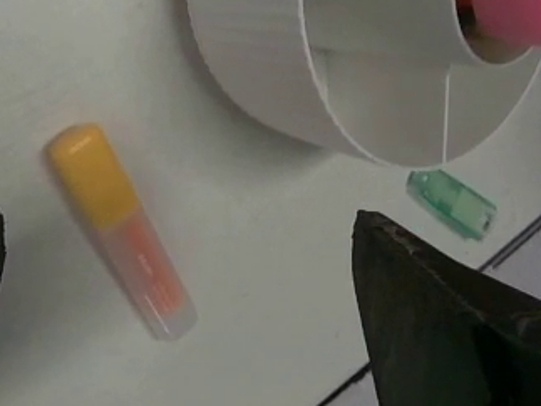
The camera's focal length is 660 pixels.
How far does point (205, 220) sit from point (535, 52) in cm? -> ~16.9 centimetres
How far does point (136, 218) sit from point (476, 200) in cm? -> ~24.8 centimetres
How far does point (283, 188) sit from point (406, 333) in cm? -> ~24.3 centimetres
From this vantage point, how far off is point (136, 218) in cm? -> ~28.5 centimetres
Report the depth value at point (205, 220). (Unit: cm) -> ~32.7 centimetres
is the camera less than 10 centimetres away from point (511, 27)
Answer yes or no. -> no
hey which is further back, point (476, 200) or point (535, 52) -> point (476, 200)
